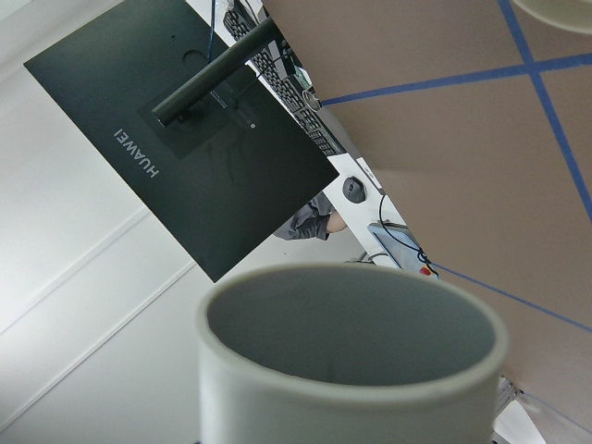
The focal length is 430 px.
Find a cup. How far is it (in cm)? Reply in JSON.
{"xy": [319, 353], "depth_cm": 15.5}
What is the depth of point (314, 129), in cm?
111.2
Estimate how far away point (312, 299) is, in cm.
15.5
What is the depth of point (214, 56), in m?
0.823
